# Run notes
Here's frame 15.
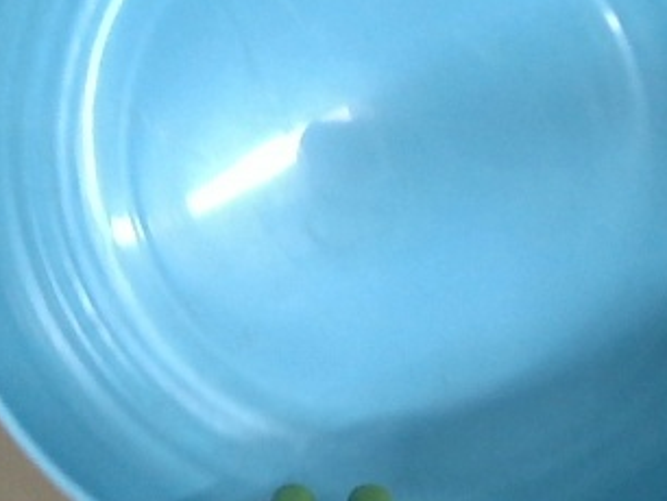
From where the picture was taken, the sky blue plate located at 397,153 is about 191 mm away.
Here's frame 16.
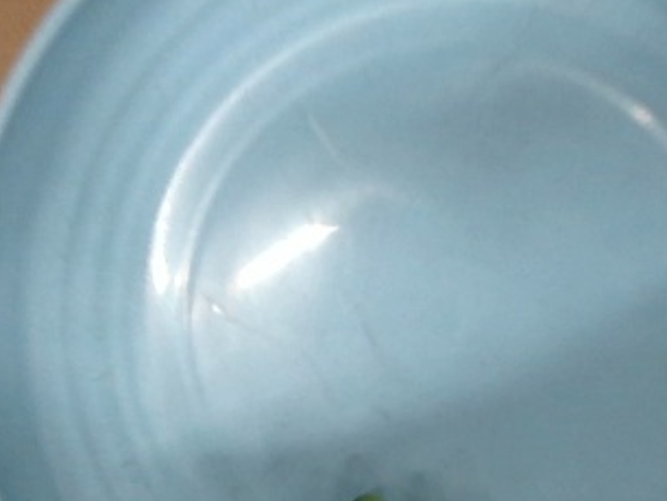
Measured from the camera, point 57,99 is 171 mm away.
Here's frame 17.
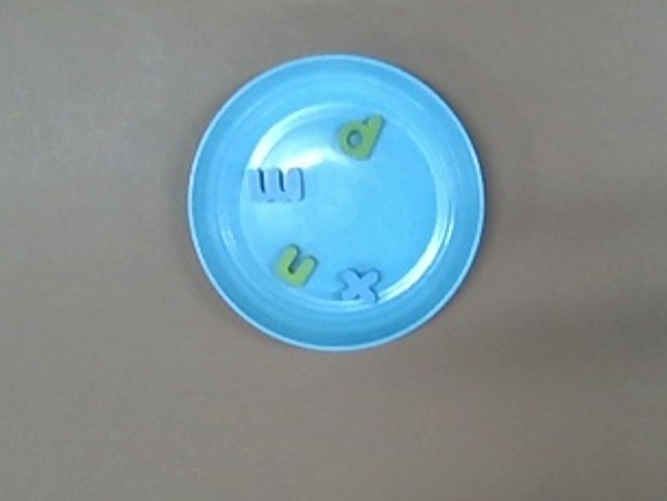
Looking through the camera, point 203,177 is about 582 mm away.
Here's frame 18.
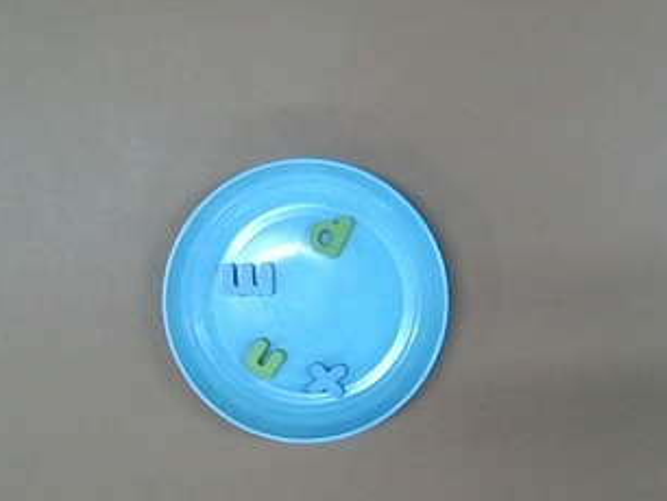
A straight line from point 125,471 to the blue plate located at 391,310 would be 229 mm long.
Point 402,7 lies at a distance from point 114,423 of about 369 mm.
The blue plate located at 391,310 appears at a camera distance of 610 mm.
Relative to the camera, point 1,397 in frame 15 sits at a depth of 187 mm.
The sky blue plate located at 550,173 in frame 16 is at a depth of 175 mm.
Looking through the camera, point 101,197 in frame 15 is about 198 mm away.
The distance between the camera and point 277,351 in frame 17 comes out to 613 mm.
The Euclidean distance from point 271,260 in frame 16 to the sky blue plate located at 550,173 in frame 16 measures 62 mm.
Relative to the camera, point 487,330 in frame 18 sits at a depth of 615 mm.
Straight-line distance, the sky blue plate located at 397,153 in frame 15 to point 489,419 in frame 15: 64 mm.
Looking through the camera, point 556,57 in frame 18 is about 610 mm away.
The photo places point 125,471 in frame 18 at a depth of 626 mm.
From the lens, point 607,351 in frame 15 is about 186 mm away.
